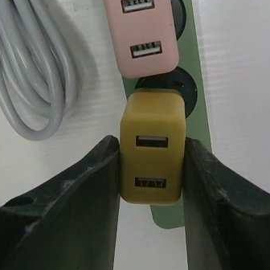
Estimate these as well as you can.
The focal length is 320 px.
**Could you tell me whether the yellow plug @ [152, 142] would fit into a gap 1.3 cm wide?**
nope

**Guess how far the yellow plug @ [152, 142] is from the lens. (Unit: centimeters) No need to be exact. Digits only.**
12

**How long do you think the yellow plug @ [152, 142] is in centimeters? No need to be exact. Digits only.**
5

